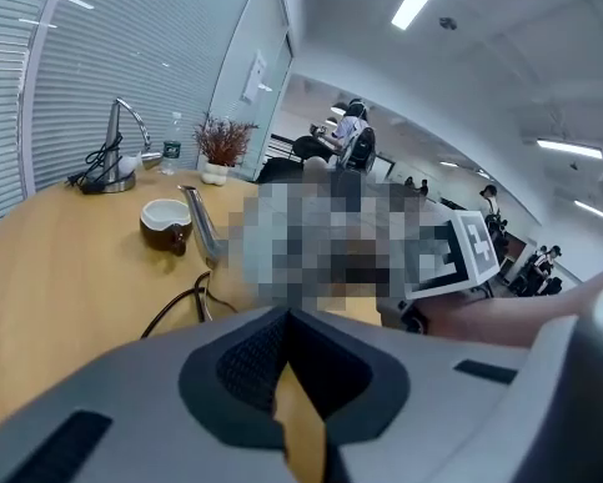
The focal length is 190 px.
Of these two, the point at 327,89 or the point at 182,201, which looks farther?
the point at 327,89

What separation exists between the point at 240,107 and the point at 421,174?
4285 mm

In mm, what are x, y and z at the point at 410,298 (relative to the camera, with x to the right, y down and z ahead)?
(97, 53, 157)

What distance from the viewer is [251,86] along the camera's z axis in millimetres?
1406

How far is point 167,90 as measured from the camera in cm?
59.0

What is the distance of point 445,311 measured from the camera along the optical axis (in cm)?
15.8

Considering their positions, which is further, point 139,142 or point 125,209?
point 139,142

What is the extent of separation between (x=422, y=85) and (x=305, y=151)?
129.25 inches

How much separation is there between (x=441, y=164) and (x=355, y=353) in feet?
17.55

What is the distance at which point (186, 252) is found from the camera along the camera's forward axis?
0.32 m

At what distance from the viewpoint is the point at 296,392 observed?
0.20 metres

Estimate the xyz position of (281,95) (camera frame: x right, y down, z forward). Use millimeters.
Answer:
(-284, -2276, 2422)

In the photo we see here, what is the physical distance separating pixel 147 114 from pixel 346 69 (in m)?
3.15

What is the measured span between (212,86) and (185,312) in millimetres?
1343

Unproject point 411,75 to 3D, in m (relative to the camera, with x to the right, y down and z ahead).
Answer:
(1.922, -2.711, 2.233)

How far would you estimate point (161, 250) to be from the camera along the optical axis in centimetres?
29.1

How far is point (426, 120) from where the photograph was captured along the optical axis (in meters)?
2.61

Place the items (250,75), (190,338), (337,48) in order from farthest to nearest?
(337,48) → (250,75) → (190,338)

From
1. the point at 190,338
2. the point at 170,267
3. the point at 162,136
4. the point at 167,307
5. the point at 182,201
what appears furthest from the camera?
the point at 162,136

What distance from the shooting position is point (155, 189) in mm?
457

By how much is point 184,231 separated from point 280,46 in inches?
100.25

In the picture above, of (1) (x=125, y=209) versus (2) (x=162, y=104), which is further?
(2) (x=162, y=104)

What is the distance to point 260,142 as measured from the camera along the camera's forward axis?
8.507ft
